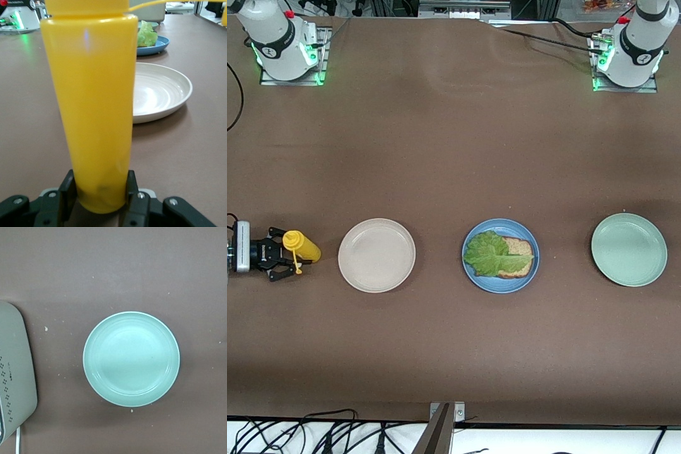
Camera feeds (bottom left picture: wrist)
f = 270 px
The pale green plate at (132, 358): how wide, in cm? 20.1 cm
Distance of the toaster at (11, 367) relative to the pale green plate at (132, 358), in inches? 9.3 in
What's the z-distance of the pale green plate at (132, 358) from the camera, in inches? 22.8 in
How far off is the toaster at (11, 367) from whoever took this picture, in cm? 47.4 cm
